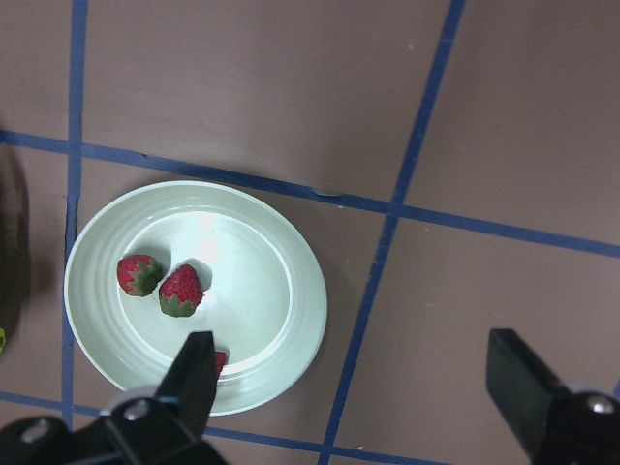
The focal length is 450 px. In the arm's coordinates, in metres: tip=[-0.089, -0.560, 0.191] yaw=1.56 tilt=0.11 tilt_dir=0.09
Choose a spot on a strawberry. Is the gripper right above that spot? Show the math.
Strawberry: pixel (139, 271)
Where the gripper would land: (335, 205)
Offset right in the picture ≈ -0.143 m
Offset up in the picture ≈ -0.039 m
Picture right, in the arm's axes = (cos(yaw), sin(yaw)) = (cos(1.56), sin(1.56)) = (0.011, 1.000)
Picture up, in the arm's axes = (-sin(yaw), cos(yaw)) = (-1.000, 0.011)
Move = offset right * picture right + offset up * picture up = -0.143 * (0.011, 1.000) + (-0.039) * (-1.000, 0.011) = (0.037, -0.143) m
New position = tip + move = (-0.089, -0.560) + (0.037, -0.143) = (-0.052, -0.703) m
Distance to move = sqrt(0.037^2 + (-0.143)^2) = 0.148 m
Lined up (within 0.02 m)? 0.148 >= 0.02, so no
